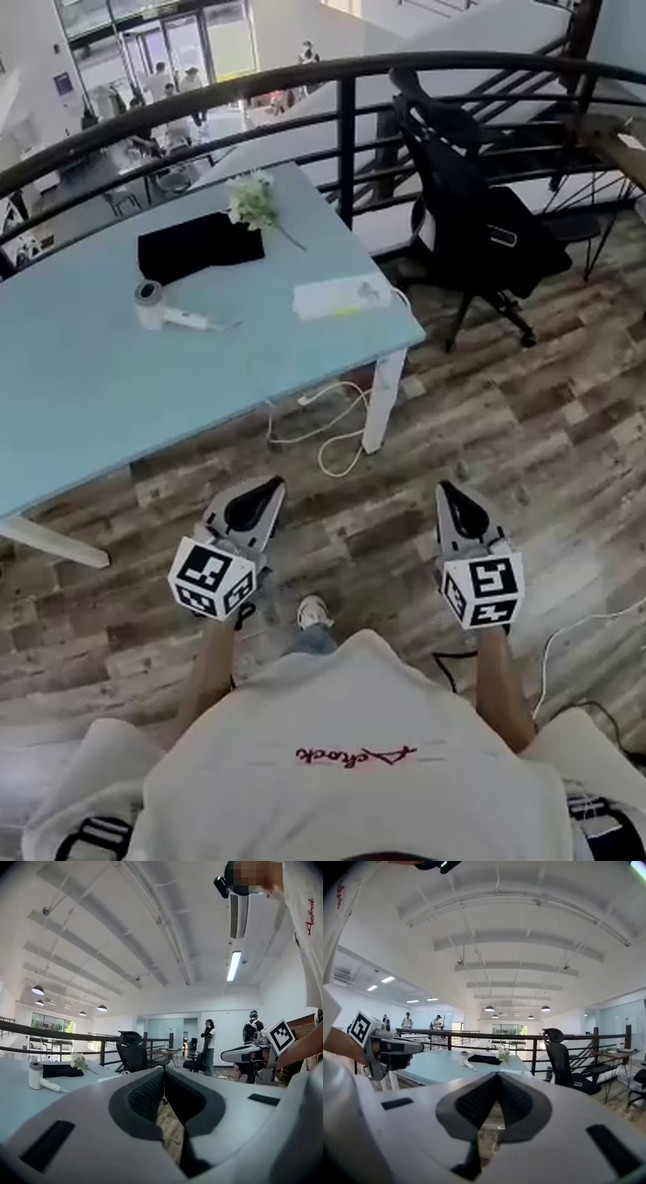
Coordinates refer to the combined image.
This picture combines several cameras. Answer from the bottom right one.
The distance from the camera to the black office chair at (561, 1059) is sixty-nine centimetres.
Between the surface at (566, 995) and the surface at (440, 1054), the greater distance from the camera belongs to the surface at (566, 995).
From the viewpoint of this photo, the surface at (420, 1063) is seventy-three centimetres away.
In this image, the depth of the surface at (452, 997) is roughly four hundred sixty-nine centimetres.
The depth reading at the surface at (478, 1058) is ninety-seven centimetres.
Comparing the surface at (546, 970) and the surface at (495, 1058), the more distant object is the surface at (546, 970).
